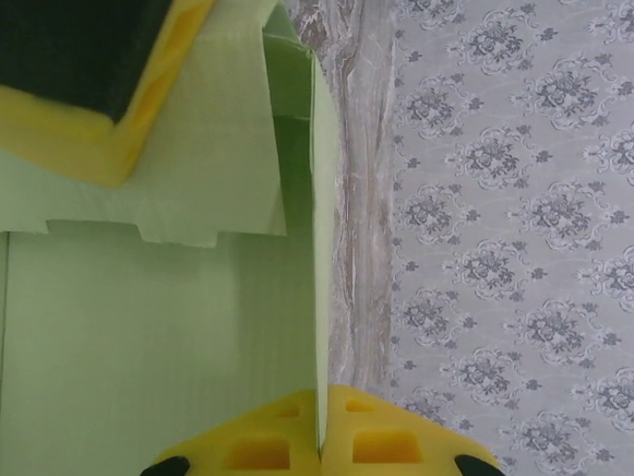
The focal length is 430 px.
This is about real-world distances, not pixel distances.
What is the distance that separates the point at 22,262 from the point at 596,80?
46.9 cm

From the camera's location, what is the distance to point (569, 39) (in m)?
0.407

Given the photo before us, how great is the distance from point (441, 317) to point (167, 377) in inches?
15.35

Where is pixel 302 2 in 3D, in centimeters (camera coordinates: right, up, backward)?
(-0.9, 15.5, -28.2)

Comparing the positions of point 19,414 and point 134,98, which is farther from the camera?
point 19,414

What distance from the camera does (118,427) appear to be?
135mm

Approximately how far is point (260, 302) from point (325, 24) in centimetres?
24.9

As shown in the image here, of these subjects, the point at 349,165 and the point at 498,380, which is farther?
the point at 498,380

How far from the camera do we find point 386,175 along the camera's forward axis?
0.446 meters

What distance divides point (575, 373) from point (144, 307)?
1.434ft

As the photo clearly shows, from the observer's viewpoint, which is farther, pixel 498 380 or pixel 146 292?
pixel 498 380

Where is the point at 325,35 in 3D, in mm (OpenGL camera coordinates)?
(6, 147, -312)

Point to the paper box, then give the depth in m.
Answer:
[160, 345], 0.137 m

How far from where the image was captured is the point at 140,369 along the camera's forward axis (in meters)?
0.137

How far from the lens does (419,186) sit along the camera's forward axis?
1.569 feet

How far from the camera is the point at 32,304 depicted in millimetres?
135

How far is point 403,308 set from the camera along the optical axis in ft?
1.623

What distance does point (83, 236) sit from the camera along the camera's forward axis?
136 millimetres
